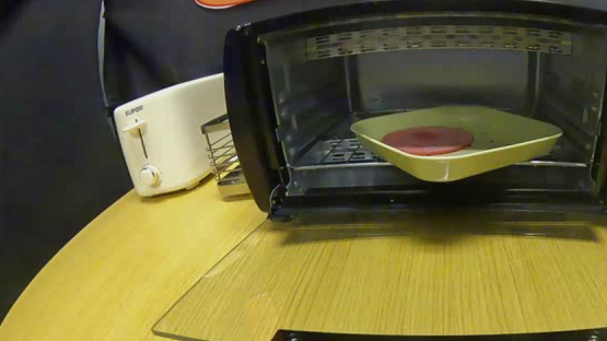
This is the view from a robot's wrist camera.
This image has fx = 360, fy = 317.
[request] If you measured straight from the surface at x=595, y=246 to the surface at x=330, y=25 with a ruler, what would you get?
[A] 49.1 cm
[B] 25.6 cm
[reply] B
[request] Depth-wise, the surface at x=456, y=121 or the surface at x=595, y=246: which comes first?
[A] the surface at x=595, y=246
[B] the surface at x=456, y=121
[reply] A
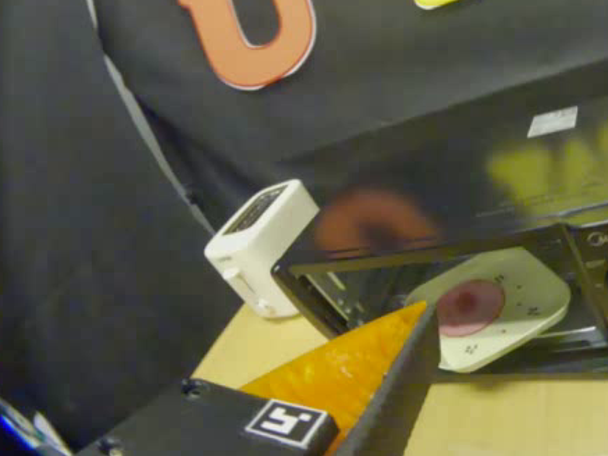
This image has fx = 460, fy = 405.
[request] If you measured straight from the surface at x=274, y=327 to the surface at x=464, y=103 with a ruler, what would you get?
[A] 36.0 cm
[B] 77.0 cm
[C] 52.6 cm
[D] 24.6 cm
[reply] C
[request] Depth-wise, the surface at x=304, y=389 or the surface at x=532, y=376: which comes first?
[A] the surface at x=304, y=389
[B] the surface at x=532, y=376
[reply] A
